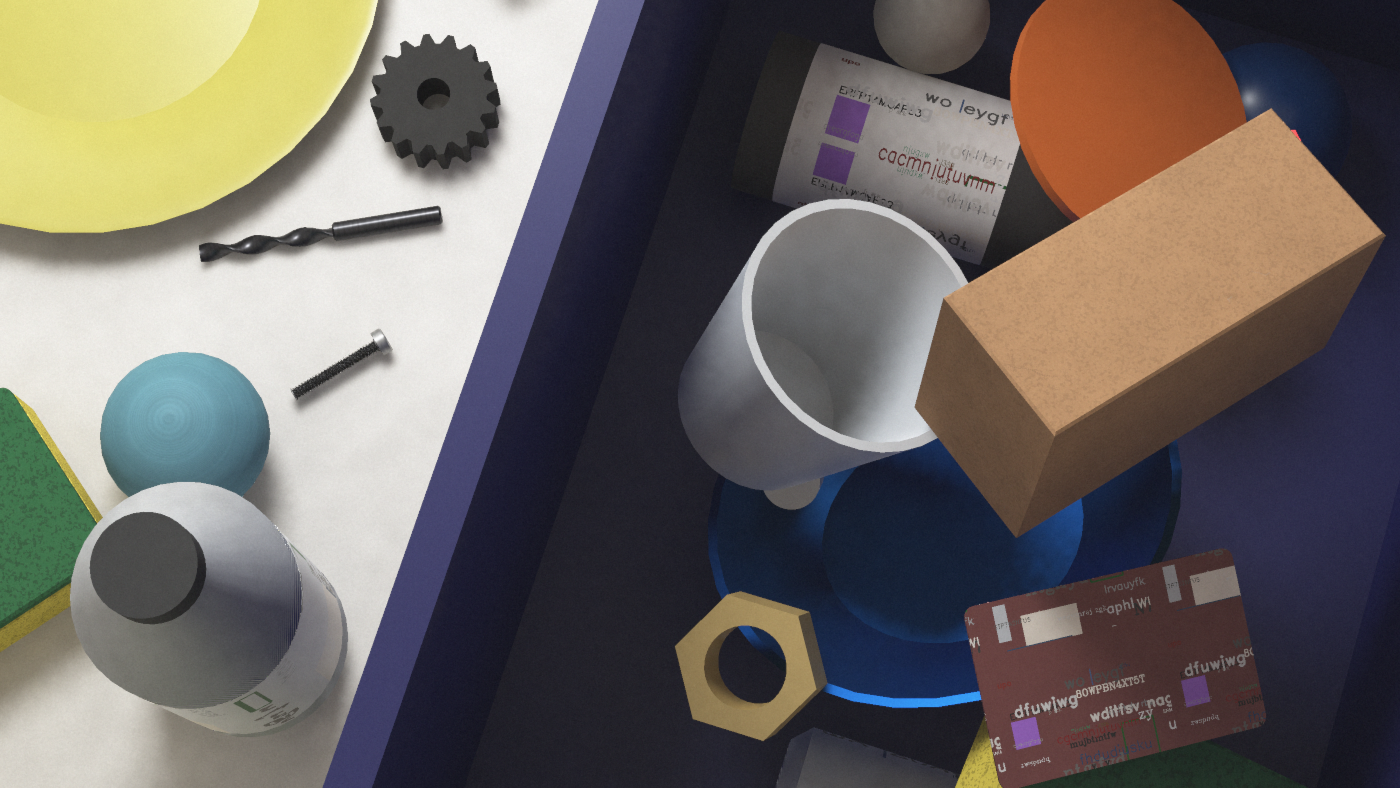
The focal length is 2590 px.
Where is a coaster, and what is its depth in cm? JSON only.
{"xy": [1115, 96], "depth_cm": 84.5}
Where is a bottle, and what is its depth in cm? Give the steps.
Location: (208, 611)
Edges: (165, 708), (259, 510)
Apparent size = √((259 - 165)² + (708 - 510)²) = 219 px
Actual size ≈ 6.4 cm
Distance from the camera = focal length × actual size / apparent size = 2590 × 6.4 / 219 = 75.7 cm
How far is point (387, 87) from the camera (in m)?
0.918
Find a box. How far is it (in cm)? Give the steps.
Location: (1143, 320)
Edges: (941, 441), (1345, 192)
Apparent size = √((1345 - 941)² + (441 - 192)²) = 475 px
Actual size ≈ 13.3 cm
Distance from the camera = focal length × actual size / apparent size = 2590 × 13.3 / 475 = 72.5 cm
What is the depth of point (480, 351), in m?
0.690
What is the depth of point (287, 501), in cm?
90.5
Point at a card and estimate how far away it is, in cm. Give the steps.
Location: (1114, 668)
Edges: (1094, 578), (1136, 757)
Apparent size = √((1136 - 1094)² + (757 - 578)²) = 184 px
Actual size ≈ 5.3 cm
Distance from the camera = focal length × actual size / apparent size = 2590 × 5.3 / 184 = 74.6 cm
